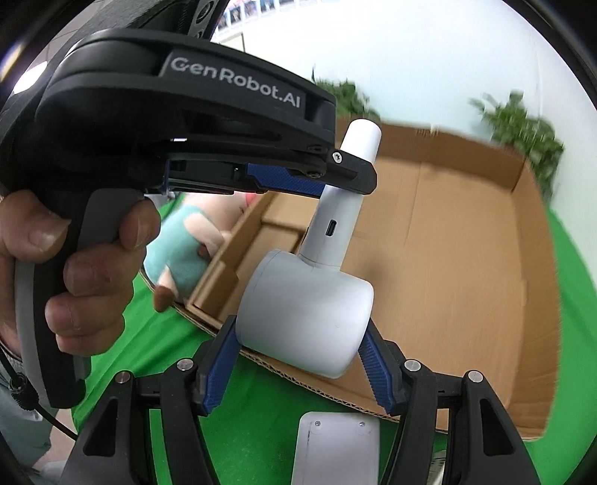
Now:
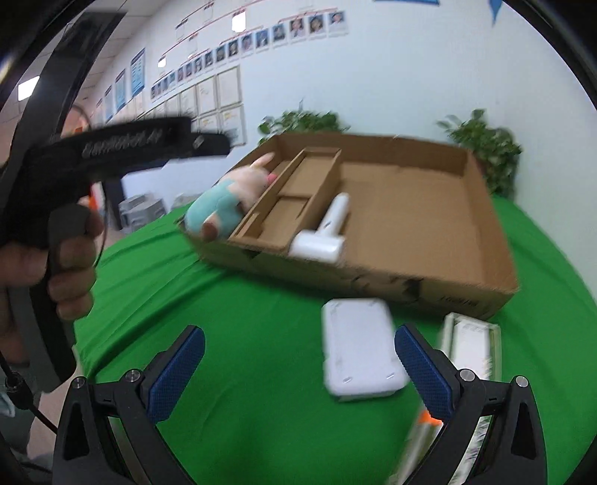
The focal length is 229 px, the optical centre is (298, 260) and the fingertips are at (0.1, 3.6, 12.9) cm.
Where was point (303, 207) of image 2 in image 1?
[295, 243]
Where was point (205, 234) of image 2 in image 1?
[157, 303]
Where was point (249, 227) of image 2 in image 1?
[212, 287]
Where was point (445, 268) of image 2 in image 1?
[474, 359]
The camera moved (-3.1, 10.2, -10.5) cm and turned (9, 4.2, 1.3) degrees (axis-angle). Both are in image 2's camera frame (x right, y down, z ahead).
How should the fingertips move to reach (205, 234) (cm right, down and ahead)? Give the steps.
Match in image 1: (157, 303)
Lens distortion: large, but it mostly cancels out here
Without the rotation = (157, 303) rotated by (-9, -4.2, -1.3) degrees = (127, 349)
Disparity in y = 349 − 234 = 115 px
Pixels from centre = 349 − 260 = 89 px
Depth = (focal length × move down − pixels from centre × move ahead) / disparity = (229 × 10.2 − 89 × (-10.5)) / 115 = (2335.8 − (-934.5)) / 115 = 3270.3 / 115 = 28.4 cm
Right of the camera ≈ -12.2 cm
Down from the camera ≈ -3.5 cm
Offset = (right, down, depth) − fingertips = (-12.2, -3.5, 28.4) − (0.1, 3.6, 12.9) = (-12.3, -7.1, 15.5) cm
Between the fingers? no
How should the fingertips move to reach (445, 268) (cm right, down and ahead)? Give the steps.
Match in image 1: (474, 359)
Lens distortion: too large to triangulate
Estimated depth ≈ 24.8 cm
Right of the camera ≈ 18.7 cm
Down from the camera ≈ 1.0 cm
Offset = (right, down, depth) − fingertips = (18.7, 1.0, 24.8) − (0.1, 3.6, 12.9) = (18.6, -2.6, 11.9) cm
Between the fingers? no
